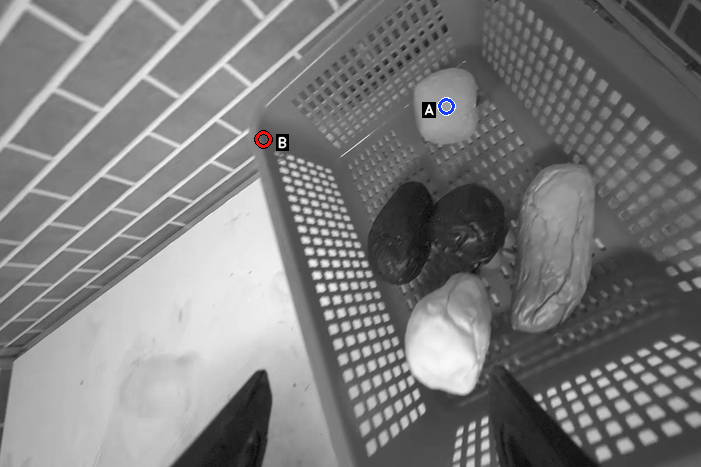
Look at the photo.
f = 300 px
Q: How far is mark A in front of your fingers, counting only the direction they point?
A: Approx. 214 millimetres.
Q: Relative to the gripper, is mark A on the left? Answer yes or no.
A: No
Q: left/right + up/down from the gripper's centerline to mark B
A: Go 106 millimetres left and 10 millimetres up.
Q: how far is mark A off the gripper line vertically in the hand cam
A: 42 millimetres up relative to the gripper axis.
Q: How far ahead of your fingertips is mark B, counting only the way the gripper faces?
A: 237 millimetres.
